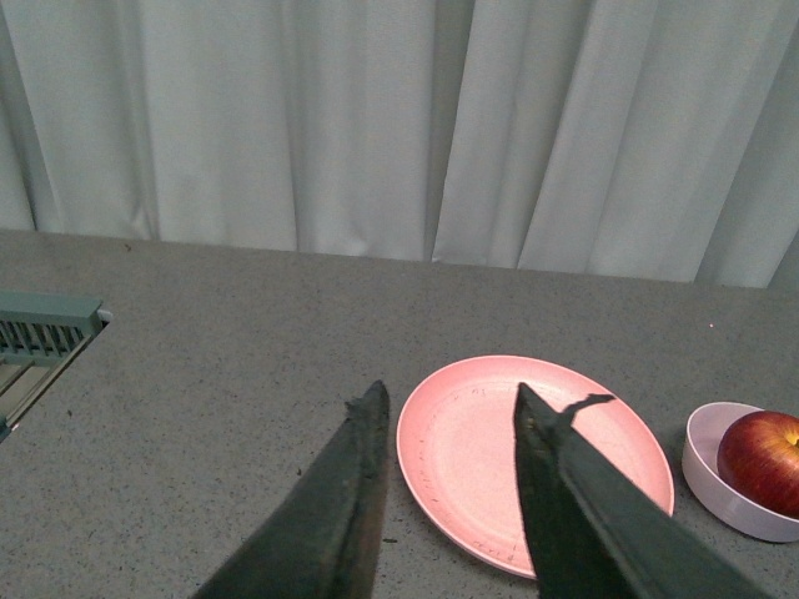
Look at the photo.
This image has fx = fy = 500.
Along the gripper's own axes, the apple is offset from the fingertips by 27.2cm to the right, 22.3cm down and 19.9cm forward.
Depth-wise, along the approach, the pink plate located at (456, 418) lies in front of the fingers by 27.2cm.
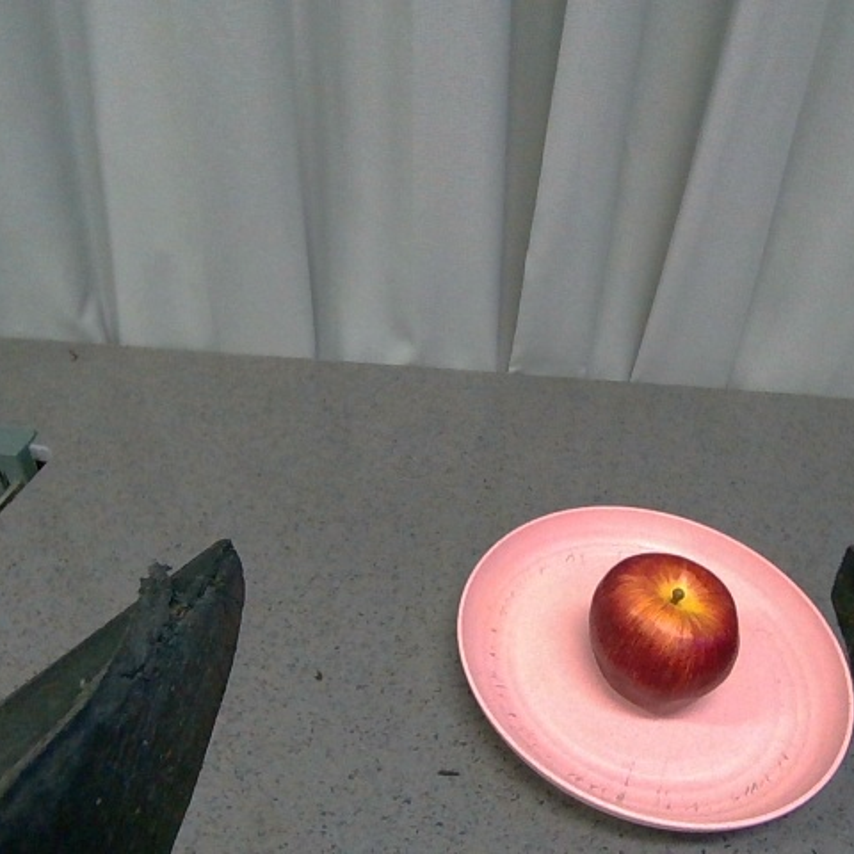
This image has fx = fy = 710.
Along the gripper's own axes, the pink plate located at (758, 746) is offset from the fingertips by 14.8cm to the right, 26.9cm down and 16.8cm forward.
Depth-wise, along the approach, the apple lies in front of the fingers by 19.5cm.
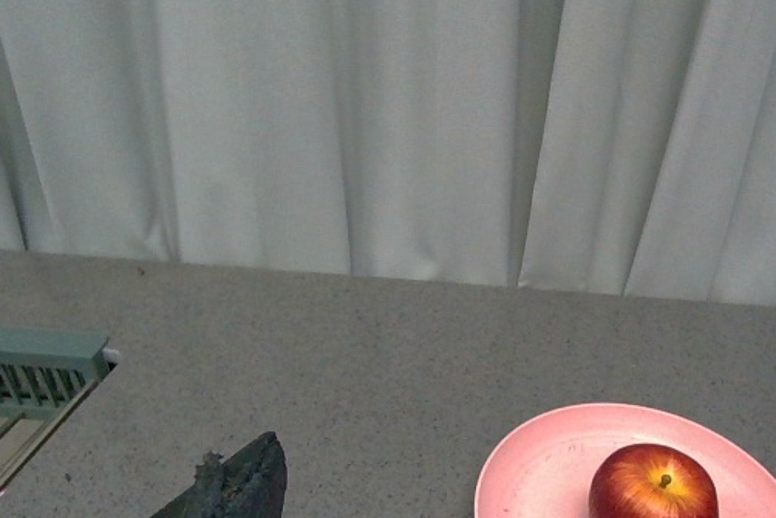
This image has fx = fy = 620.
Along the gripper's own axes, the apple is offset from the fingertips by 9.3cm to the right, 19.7cm down and 19.4cm forward.
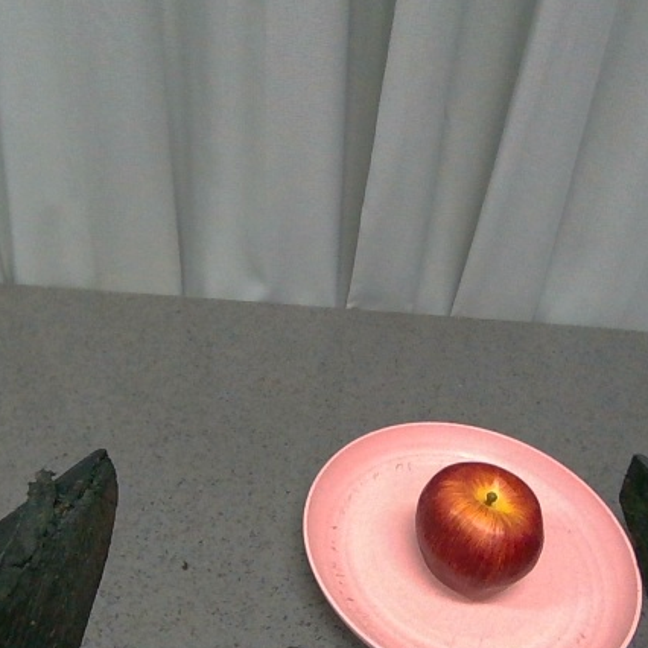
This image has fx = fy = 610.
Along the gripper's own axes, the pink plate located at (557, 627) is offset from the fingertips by 14.9cm to the right, 27.1cm down and 16.8cm forward.
